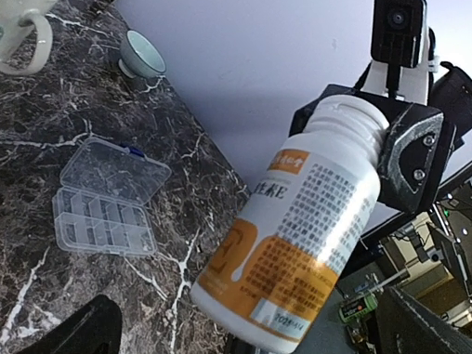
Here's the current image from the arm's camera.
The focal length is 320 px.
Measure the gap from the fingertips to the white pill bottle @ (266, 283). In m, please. 0.012 metres
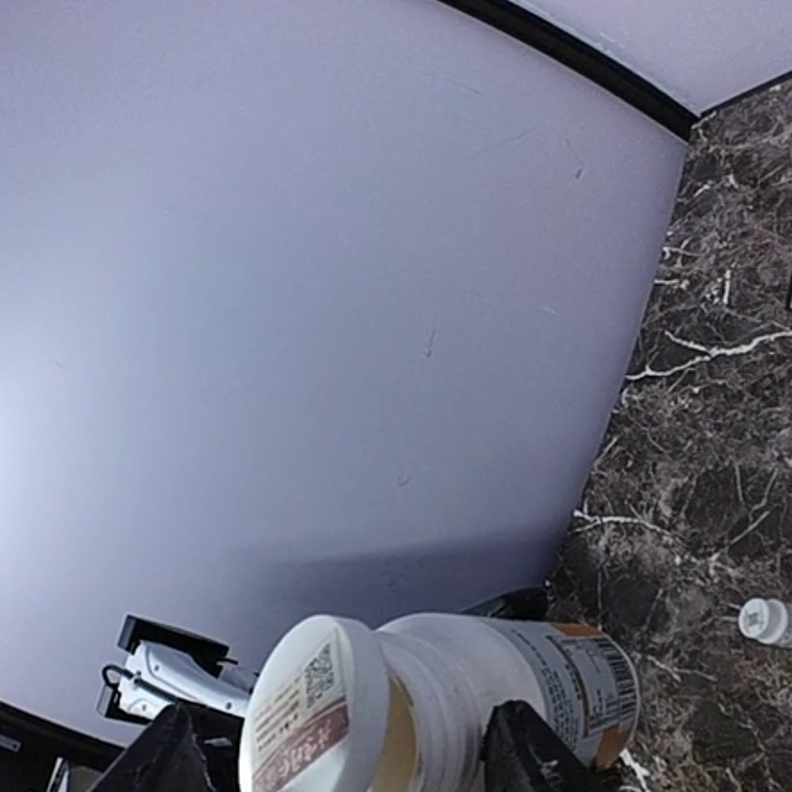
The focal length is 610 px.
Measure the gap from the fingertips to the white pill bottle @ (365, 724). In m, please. 0.016 metres
